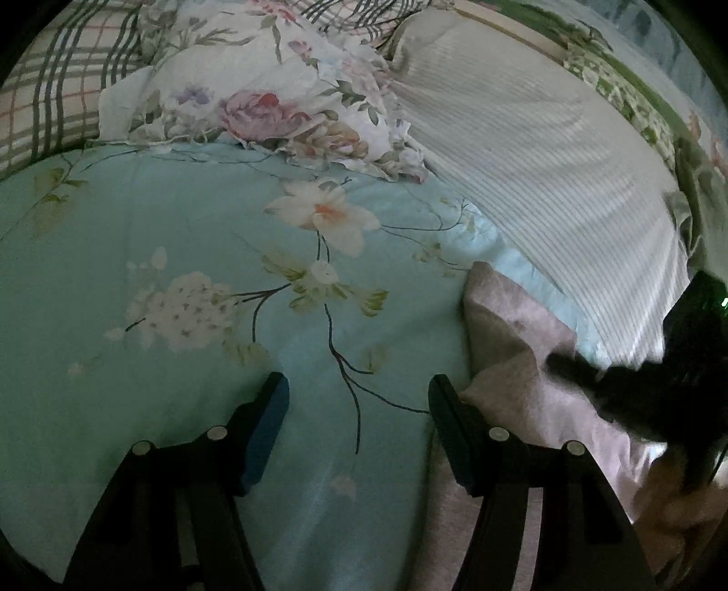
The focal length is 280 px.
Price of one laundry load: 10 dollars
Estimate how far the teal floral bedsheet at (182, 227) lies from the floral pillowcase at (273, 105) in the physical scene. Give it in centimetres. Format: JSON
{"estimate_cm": 18.5}
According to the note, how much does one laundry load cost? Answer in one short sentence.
One laundry load costs 10 dollars.
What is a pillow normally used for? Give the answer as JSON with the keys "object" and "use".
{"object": "pillow", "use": "supporting the head while resting or sleeping"}
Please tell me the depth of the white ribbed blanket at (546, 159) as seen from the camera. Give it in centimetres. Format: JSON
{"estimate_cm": 31.6}
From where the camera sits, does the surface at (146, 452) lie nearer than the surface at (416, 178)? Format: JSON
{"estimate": true}
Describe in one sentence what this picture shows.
Black gripper fingers are over a bed with a teal floral sheet, a flowery pillow, a white ribbed cover and a pinkish piece of cloth, with another black gripper at the right.
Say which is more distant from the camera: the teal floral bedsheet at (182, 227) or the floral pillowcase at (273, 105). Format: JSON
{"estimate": "floral pillowcase"}
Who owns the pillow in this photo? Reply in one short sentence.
The photo can't show who owns the pillow.
